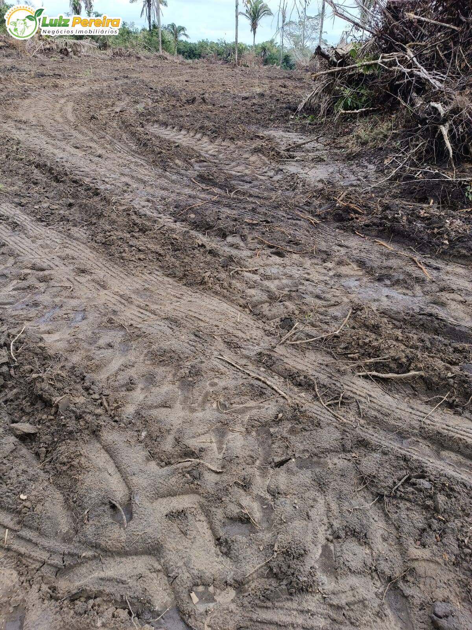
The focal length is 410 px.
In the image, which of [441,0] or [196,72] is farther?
[196,72]

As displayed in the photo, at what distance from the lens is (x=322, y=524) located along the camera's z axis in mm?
2150

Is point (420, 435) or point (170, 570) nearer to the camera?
point (170, 570)

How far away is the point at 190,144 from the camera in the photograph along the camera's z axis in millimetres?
7066

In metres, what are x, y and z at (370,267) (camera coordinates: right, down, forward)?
(1.36, -0.48, 4.11)

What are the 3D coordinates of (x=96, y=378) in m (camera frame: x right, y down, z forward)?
(-1.00, 0.45, 2.92)

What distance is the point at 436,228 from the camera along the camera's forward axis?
14.8ft

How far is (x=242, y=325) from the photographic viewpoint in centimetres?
342

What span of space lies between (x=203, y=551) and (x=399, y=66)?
7726 millimetres

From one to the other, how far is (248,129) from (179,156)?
202cm

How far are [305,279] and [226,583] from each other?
2676 mm

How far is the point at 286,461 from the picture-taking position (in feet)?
8.01

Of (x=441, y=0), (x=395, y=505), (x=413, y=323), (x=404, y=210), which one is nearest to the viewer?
(x=395, y=505)

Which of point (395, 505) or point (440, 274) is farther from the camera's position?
point (440, 274)

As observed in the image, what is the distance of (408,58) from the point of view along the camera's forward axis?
6.79 m

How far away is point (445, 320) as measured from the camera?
3.37 meters

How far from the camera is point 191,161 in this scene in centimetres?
640

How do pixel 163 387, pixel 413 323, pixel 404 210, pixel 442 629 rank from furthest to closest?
pixel 404 210, pixel 413 323, pixel 163 387, pixel 442 629

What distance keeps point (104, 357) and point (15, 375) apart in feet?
2.00

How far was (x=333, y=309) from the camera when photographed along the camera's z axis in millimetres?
3561

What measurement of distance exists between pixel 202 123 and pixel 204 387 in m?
6.50

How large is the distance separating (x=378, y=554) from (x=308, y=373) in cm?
123

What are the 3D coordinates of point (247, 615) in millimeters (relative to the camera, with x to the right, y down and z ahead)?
(54, 1350, 1830)
